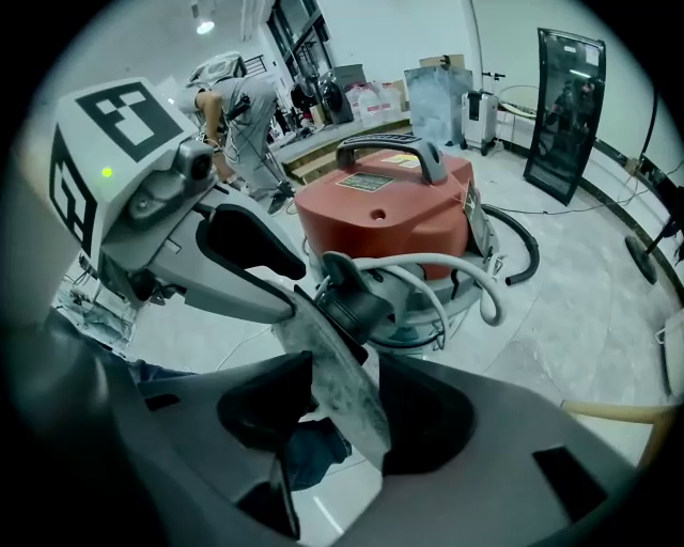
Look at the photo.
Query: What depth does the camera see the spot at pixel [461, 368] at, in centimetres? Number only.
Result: 36.8
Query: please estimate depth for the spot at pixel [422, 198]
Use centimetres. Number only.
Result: 12.6
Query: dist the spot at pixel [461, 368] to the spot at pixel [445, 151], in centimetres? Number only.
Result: 176.7
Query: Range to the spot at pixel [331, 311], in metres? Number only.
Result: 0.139
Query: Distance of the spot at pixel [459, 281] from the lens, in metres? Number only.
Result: 0.151
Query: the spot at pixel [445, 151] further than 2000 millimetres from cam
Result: no
